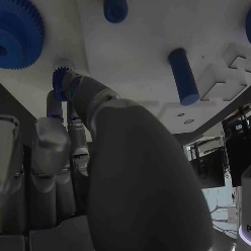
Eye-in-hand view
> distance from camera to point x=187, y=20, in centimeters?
Approximately 8.8cm
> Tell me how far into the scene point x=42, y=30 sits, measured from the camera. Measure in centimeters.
Approximately 8.2cm
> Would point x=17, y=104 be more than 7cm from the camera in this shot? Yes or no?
Yes
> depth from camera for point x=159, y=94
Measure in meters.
Approximately 0.201m
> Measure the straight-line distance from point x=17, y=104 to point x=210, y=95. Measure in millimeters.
Approximately 285mm
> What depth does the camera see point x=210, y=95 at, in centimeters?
Approximately 17.6cm
